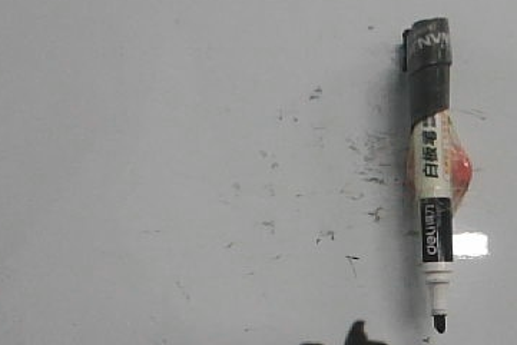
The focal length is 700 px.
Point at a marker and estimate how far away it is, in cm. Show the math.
Pixel: (436, 151)
Opposite edges: (411, 179), (471, 171)
Size in pixels = sqrt((471 - 411)^2 + (179 - 171)^2) = 61 px
Real size ≈ 2.8 cm
Depth = focal length * real size / size in pixels = 700 * 2.8 / 61 = 32.1 cm
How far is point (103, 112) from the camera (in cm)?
34.1
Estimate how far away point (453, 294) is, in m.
0.326
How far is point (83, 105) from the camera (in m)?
0.341
